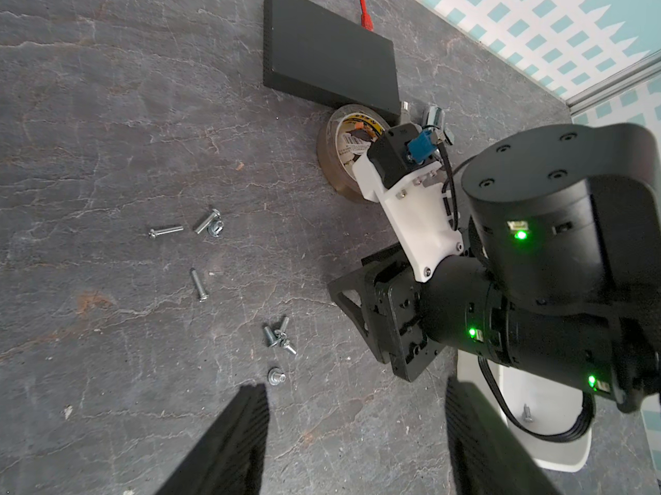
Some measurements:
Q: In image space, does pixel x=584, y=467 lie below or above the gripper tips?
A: below
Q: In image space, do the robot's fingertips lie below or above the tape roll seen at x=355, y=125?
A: below
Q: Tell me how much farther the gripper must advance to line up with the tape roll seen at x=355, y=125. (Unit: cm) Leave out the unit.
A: 31.4
